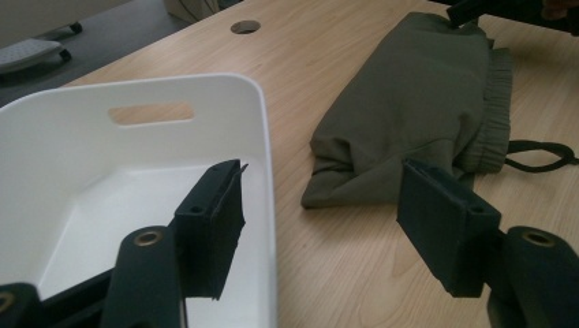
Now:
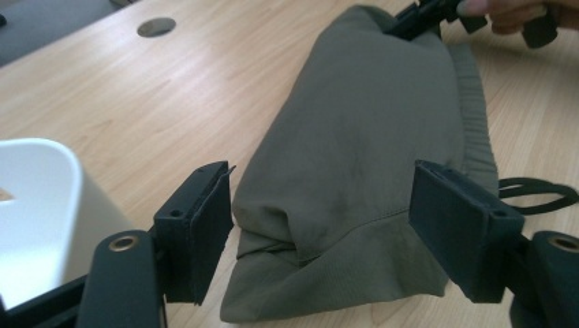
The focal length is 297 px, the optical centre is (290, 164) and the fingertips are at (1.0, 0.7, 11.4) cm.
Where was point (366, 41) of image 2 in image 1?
[421, 39]
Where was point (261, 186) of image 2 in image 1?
[332, 130]
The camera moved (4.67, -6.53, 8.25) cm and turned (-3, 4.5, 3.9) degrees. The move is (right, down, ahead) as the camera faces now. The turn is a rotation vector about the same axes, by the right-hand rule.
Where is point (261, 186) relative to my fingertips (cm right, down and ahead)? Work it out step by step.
Same point in image 1: (332, 130)
Lens distortion: small
With the camera's turn undone = (332, 130) rotated by (3, -4.5, -3.9) degrees = (306, 112)
Disparity in y = 112 - 186 = -74 px
Pixels from centre = 112 - 164 = -52 px
Depth = (focal length · move down - pixels from centre · move ahead) / disparity = (297 · (-6.53) - (-52) · 8.25) / (-74) = (-1939.41 - (-429)) / (-74) = -1510.41 / (-74) = 20.4 cm
Right of the camera = (x - centre x) · depth / focal length = (261 - 290) · 20.4 / 297 = -2.0 cm
Down from the camera = (y - centre y) · depth / focal length = (186 - 164) · 20.4 / 297 = 1.5 cm
Offset = (right, down, depth) - fingertips = (-2.0, 1.5, 20.4) - (1.0, 0.7, 11.4) = (-3.0, 0.8, 9.0) cm
Would the fingertips close on that exact spot? no
